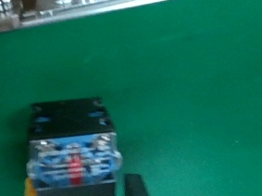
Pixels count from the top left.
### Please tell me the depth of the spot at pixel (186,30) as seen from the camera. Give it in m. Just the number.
0.154

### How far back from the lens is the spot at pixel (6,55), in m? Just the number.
0.142

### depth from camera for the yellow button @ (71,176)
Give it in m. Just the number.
0.139

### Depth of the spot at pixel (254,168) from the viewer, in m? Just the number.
0.199

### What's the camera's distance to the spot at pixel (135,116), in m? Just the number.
0.170

